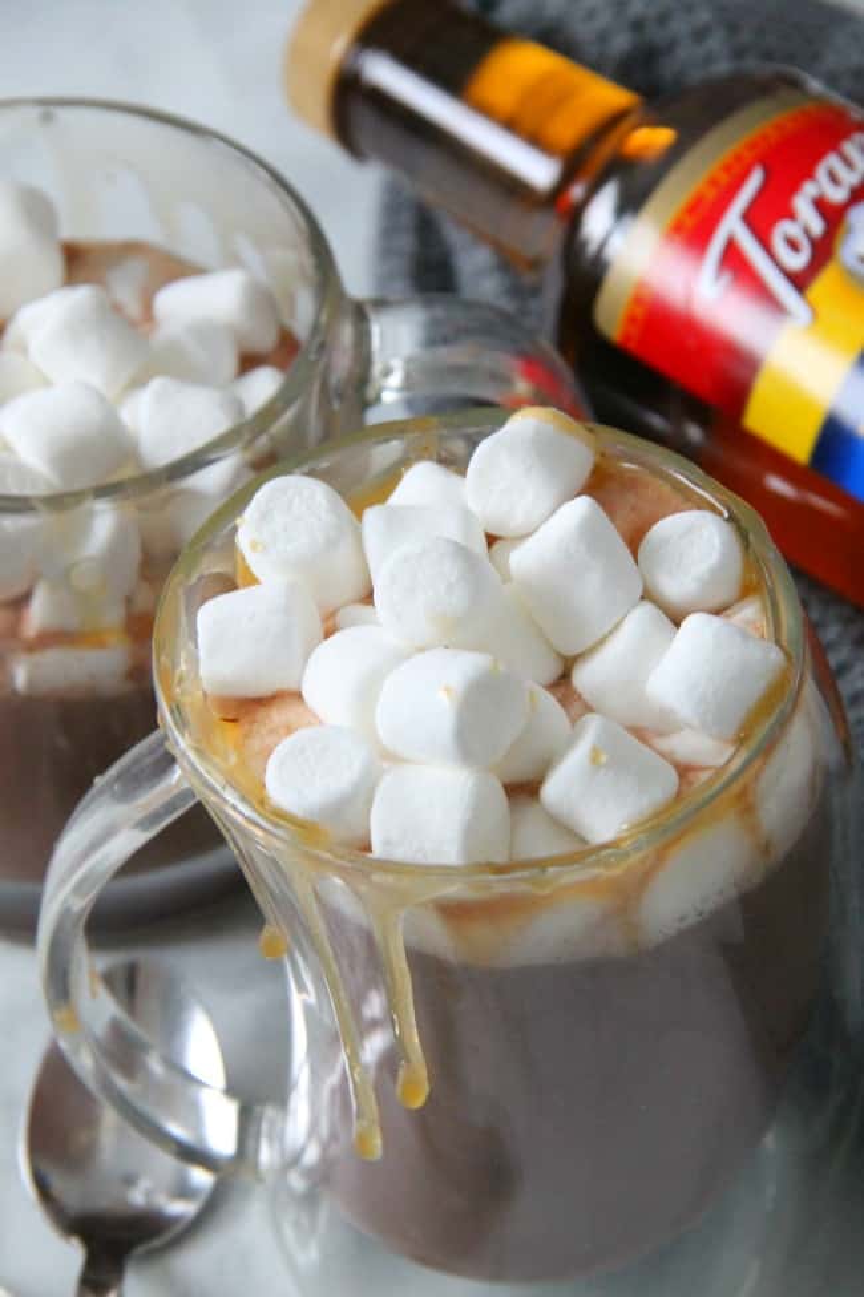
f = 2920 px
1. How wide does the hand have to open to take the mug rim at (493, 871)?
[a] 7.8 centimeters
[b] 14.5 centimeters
a
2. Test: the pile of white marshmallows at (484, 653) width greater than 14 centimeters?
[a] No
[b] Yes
a
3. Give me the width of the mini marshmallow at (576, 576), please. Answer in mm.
15 millimeters
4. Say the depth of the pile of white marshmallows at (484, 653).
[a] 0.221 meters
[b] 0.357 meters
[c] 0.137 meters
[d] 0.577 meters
b
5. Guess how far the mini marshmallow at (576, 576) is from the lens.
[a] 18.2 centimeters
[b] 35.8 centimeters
b
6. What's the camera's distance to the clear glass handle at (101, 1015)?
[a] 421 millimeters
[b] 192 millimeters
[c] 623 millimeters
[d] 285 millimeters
a
